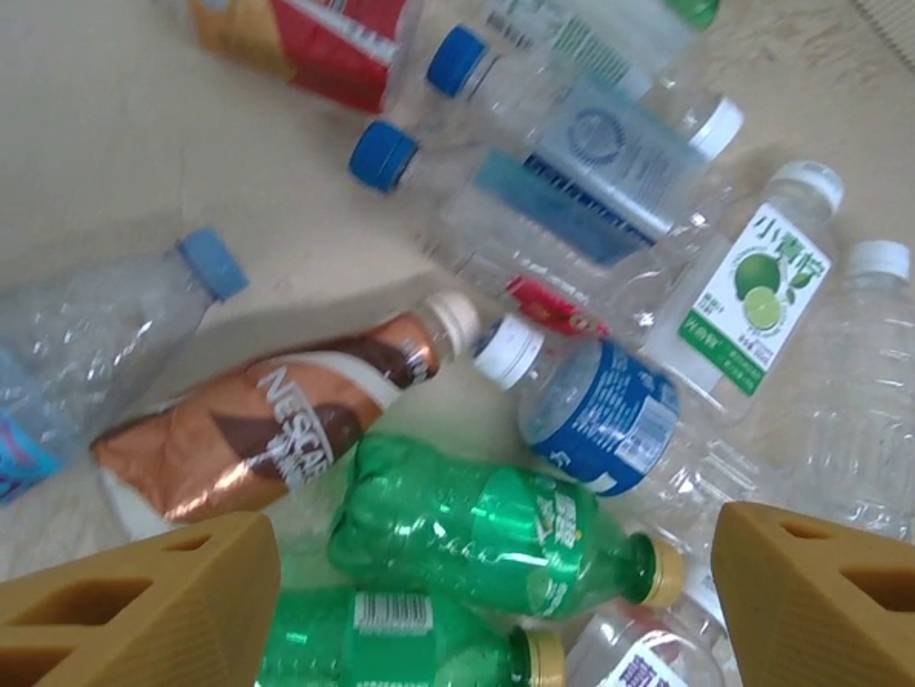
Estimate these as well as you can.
Prompt: If a person looks straight into the lens, is the green bottle at 510,540 on their left side relative to the blue-capped bottle at 89,334?
Response: yes

Prompt: When the green bottle at 510,540 and the blue-capped bottle at 89,334 are slid together sideways, which edge of the blue-capped bottle at 89,334 makes contact, right or left?
Response: right

